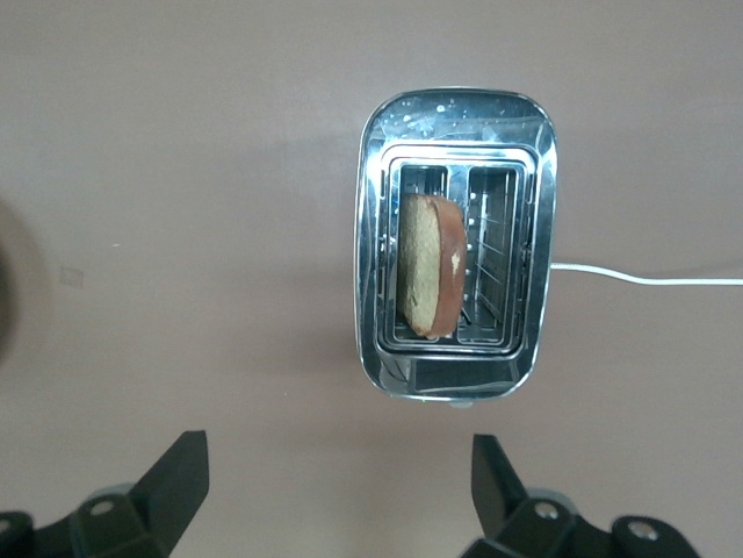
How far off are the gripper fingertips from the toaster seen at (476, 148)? 9.7 in.
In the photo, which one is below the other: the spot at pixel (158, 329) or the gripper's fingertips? The gripper's fingertips.
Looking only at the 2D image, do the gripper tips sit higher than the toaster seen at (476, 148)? No.
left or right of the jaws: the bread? Right.
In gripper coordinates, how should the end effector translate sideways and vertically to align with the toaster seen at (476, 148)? 3.5 in right, 5.4 in up.
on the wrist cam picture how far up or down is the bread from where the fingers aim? 2.8 in up.
